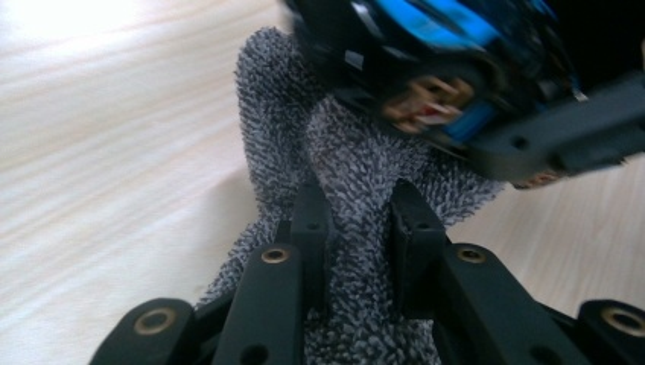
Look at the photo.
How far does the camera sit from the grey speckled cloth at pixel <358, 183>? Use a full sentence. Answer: From the viewpoint of this photo, the grey speckled cloth at pixel <358, 183> is 0.088 metres away.
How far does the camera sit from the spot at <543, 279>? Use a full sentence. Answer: From the viewpoint of this photo, the spot at <543, 279> is 0.215 metres away.
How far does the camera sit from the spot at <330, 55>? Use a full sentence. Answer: From the viewpoint of this photo, the spot at <330, 55> is 0.067 metres away.
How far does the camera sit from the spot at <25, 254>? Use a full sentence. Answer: From the viewpoint of this photo, the spot at <25, 254> is 0.120 metres away.
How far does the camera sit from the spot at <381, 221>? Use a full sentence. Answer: From the viewpoint of this photo, the spot at <381, 221> is 0.087 metres away.
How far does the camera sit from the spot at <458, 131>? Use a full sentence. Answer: From the viewpoint of this photo, the spot at <458, 131> is 0.084 metres away.
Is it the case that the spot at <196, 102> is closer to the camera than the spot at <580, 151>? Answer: Nope.
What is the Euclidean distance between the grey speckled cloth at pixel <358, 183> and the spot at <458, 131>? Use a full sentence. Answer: A straight line from the grey speckled cloth at pixel <358, 183> to the spot at <458, 131> would be 0.029 metres long.
